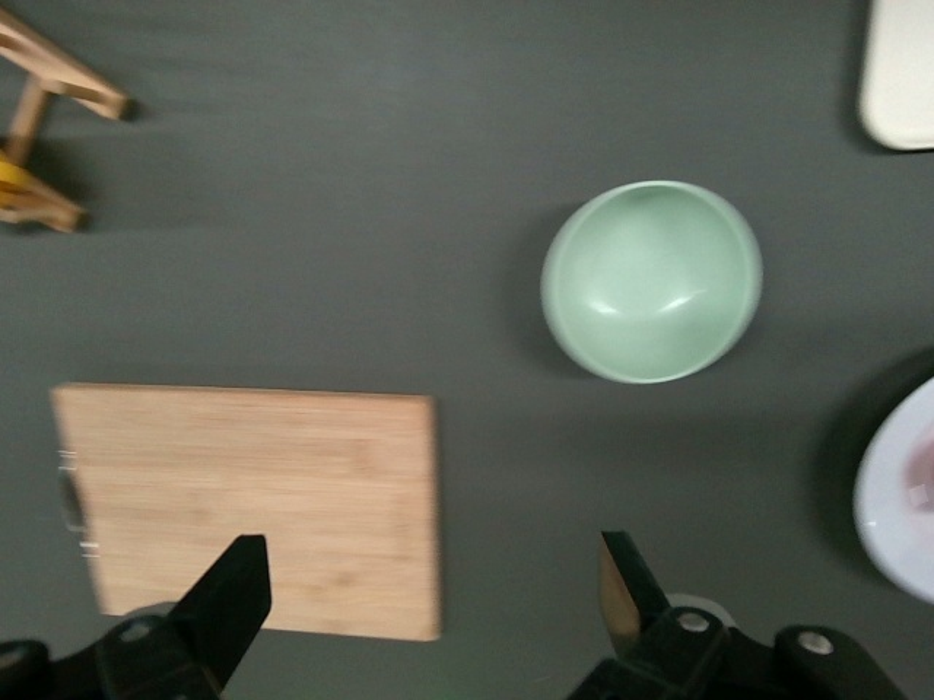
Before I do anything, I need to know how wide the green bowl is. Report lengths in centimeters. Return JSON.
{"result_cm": 14.1}
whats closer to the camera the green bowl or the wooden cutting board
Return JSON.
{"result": "green bowl"}
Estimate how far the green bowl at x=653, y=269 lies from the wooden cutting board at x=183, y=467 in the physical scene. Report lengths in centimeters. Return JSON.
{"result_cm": 42.7}
